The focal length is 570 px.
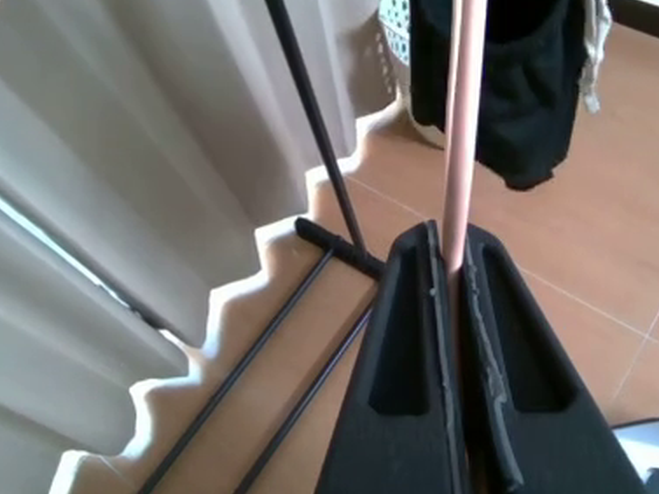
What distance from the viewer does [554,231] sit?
1.262 meters

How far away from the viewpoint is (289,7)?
103.2cm

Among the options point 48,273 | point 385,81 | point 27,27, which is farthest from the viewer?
point 385,81

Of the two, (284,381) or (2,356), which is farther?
(284,381)

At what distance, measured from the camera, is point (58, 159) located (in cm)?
85.6

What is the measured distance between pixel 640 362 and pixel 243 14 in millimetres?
1000

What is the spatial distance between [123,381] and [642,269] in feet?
3.677

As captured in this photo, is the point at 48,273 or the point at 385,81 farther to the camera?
the point at 385,81

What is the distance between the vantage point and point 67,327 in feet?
3.322

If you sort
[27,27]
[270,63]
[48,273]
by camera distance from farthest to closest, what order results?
[270,63] → [48,273] → [27,27]

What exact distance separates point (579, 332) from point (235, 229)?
2.464 feet

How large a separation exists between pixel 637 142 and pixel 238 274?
101.6cm

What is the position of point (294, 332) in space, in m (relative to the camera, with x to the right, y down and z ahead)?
(-0.074, 0.190, 1.272)

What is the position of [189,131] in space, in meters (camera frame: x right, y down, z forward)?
(-0.244, -0.205, 1.062)

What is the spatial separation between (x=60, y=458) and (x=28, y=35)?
827 mm

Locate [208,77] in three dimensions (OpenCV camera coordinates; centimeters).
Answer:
(-19.3, -27.8, 97.5)

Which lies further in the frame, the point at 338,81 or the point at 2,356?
the point at 338,81

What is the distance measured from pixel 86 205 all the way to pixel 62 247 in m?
0.073

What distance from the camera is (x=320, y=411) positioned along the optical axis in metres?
1.164

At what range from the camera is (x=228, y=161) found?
115.6cm

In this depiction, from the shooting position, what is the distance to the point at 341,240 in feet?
4.353

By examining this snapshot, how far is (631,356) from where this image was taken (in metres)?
1.074

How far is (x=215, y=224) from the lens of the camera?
3.724ft
